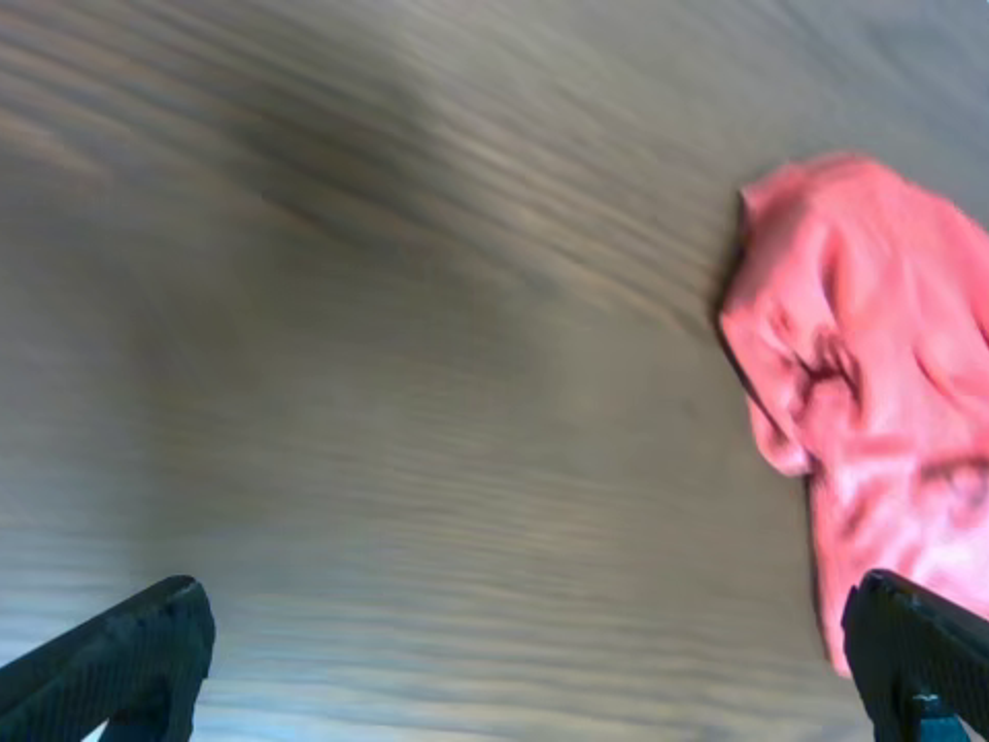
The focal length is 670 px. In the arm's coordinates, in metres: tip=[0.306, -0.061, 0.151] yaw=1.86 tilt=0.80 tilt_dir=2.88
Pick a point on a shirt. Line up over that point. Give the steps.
Shirt: pixel (938, 435)
Where the gripper would land: (309, 548)
Error right in the picture: about 0.339 m
Error up in the picture: about 0.057 m
Picture right, in the arm's axes = (cos(yaw), sin(yaw)) = (cos(1.86), sin(1.86)) = (-0.285, 0.958)
Picture up, in the arm's axes = (-sin(yaw), cos(yaw)) = (-0.958, -0.285)
Move = error right * picture right + error up * picture up = 0.339 * (-0.285, 0.958) + 0.057 * (-0.958, -0.285) = (-0.151, 0.309) m
New position = tip + move = (0.306, -0.061) + (-0.151, 0.309) = (0.155, 0.248) m
Distance to move = sqrt((-0.151)^2 + 0.309^2) = 0.344 m
Lined up before moving (within 0.02 m)? 0.344 >= 0.02, so no
